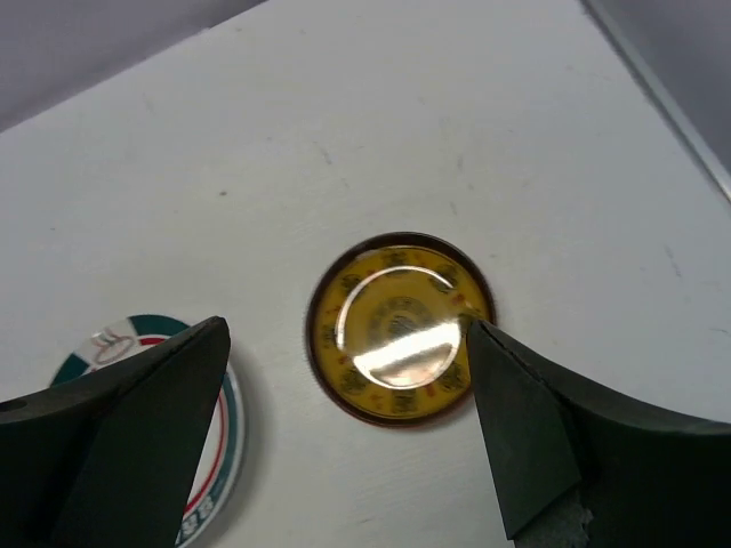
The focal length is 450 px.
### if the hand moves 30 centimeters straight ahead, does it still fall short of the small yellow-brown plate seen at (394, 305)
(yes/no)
no

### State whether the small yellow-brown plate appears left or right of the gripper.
right

